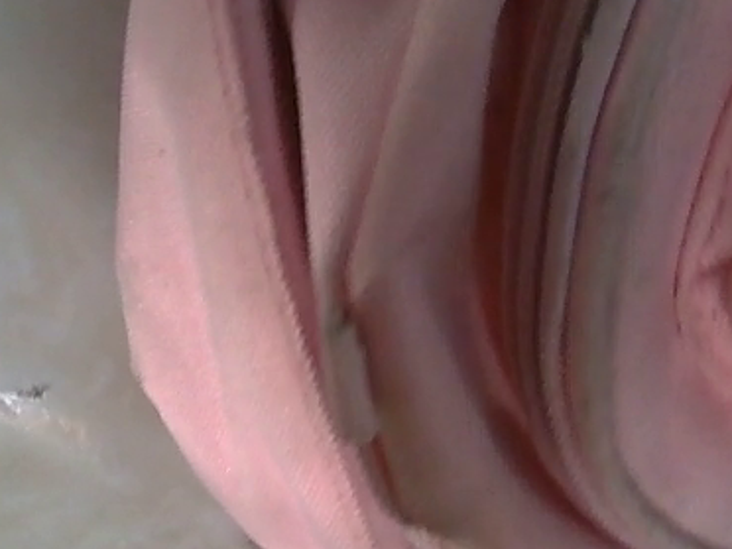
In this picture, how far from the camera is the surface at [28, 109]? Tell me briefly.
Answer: The camera is 14.5 cm from the surface at [28, 109].
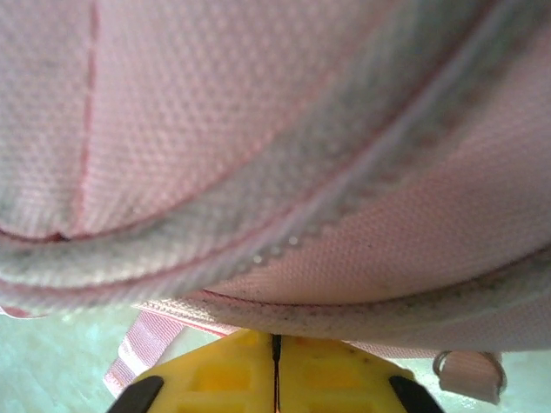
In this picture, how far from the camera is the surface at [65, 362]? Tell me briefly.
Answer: The camera is 22.5 cm from the surface at [65, 362].
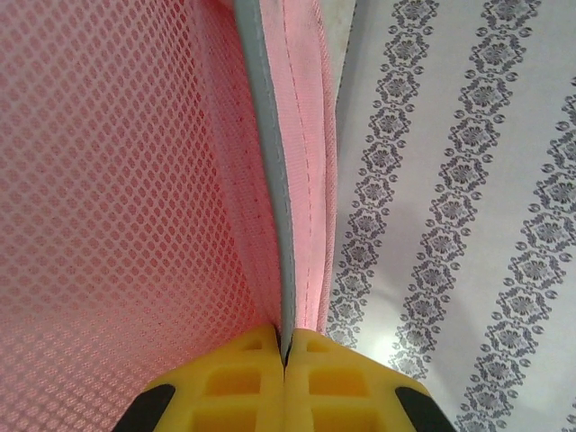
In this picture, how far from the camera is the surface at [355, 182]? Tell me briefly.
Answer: The camera is 65.0 cm from the surface at [355, 182].
